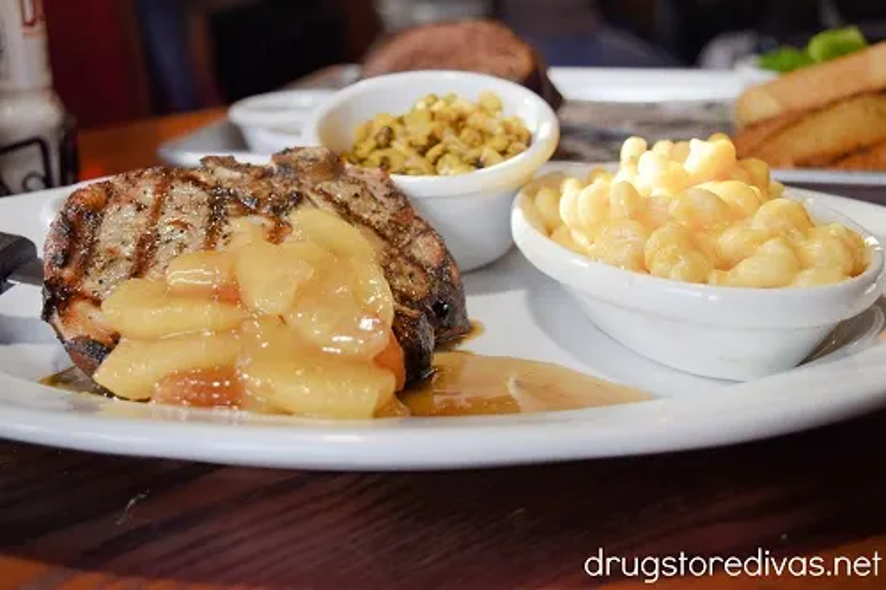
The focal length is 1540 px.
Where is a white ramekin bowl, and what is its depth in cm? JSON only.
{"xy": [449, 195], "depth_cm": 57.8}
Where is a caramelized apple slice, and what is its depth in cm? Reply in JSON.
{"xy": [321, 387], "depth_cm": 44.5}
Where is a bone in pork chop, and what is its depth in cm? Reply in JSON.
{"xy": [206, 218], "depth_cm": 50.6}
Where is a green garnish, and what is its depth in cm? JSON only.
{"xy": [814, 50], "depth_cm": 90.4}
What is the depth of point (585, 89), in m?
0.907
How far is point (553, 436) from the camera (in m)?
0.423
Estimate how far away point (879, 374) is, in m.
0.453
